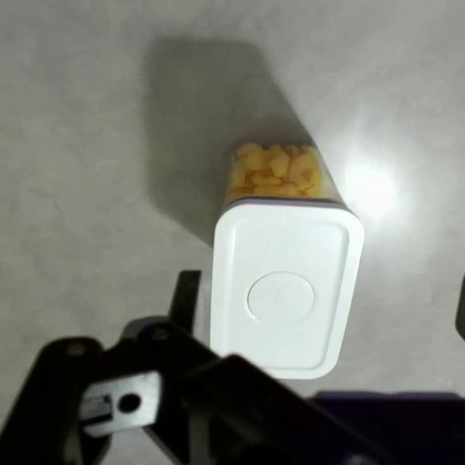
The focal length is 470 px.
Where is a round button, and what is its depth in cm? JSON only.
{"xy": [281, 294], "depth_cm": 35.6}
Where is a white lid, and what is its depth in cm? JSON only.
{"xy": [287, 241], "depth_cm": 33.3}
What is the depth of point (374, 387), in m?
0.641
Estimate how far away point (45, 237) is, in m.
0.526
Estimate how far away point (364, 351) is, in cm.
60.9
